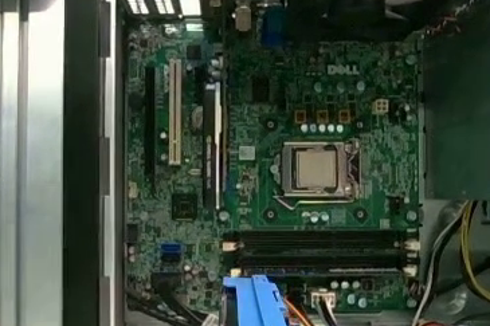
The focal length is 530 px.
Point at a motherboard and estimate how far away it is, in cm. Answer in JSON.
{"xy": [275, 154], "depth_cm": 44.2}
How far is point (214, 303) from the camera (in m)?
0.438
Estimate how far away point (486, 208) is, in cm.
45.2
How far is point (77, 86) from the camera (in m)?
0.286
